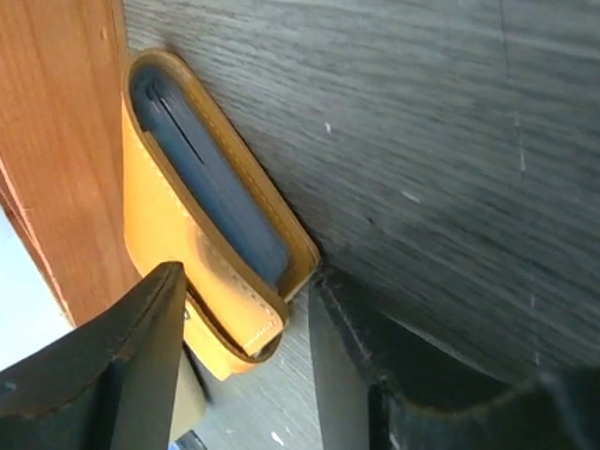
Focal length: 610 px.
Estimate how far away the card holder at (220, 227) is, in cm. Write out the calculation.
True size ~ 6.8 cm
Edge pixels: (123, 102), (279, 337)
Size in pixels = sqrt((279 - 123)**2 + (337 - 102)**2) = 282 px
Depth = focal length * true size / size in pixels = 610 * 6.8 / 282 = 14.7 cm
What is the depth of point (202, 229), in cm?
14.0
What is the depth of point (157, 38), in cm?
16.4
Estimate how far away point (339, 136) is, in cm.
11.4
